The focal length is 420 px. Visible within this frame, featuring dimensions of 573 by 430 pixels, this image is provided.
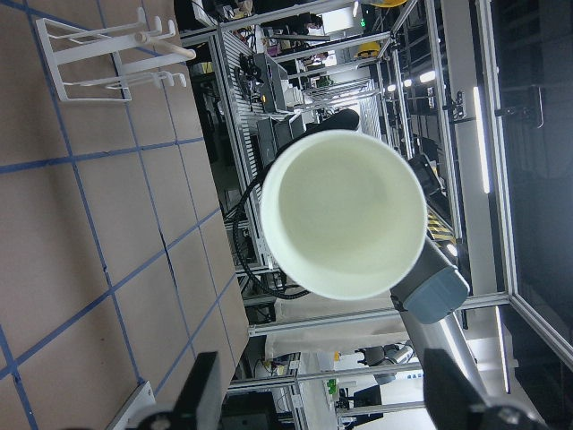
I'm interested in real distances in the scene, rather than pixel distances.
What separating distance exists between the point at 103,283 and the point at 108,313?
0.05 meters

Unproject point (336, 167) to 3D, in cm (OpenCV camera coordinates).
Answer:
(3.2, -3.4, 28.3)

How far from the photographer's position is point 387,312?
63.13 inches

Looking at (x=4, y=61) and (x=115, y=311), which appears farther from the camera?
(x=115, y=311)

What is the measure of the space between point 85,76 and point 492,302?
1407 mm

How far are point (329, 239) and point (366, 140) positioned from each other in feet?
0.26

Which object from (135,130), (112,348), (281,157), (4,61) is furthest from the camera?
(135,130)

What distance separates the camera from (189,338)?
1031 millimetres

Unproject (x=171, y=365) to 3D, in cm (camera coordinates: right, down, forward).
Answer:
(-26.1, 32.9, 92.2)

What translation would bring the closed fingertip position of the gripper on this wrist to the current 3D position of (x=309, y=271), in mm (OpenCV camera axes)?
(1, -20, 120)

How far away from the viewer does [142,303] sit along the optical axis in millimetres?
846

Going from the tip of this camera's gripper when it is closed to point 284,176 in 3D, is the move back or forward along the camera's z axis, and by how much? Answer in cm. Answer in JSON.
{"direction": "forward", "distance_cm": 10.5}

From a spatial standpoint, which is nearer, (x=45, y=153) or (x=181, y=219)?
(x=45, y=153)

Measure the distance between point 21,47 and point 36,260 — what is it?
0.32 metres

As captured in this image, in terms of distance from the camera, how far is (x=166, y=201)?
1.03 meters

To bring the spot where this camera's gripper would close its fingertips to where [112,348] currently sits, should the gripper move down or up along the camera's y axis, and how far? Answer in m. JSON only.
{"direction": "down", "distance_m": 0.173}

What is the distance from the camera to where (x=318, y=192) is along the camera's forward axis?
0.29 meters

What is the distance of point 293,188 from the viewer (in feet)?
0.91

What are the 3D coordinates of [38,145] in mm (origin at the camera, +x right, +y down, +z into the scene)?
(-379, -108, 628)

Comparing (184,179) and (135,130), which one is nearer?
(135,130)

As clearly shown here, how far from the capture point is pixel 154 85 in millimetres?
1072

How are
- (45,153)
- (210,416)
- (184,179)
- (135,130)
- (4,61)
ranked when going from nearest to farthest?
(210,416)
(4,61)
(45,153)
(135,130)
(184,179)

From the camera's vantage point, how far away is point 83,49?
26.37 inches

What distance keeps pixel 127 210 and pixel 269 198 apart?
677mm

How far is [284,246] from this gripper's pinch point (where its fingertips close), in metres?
0.12

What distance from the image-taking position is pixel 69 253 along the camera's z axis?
657 mm

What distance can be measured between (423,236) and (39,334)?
0.55 meters
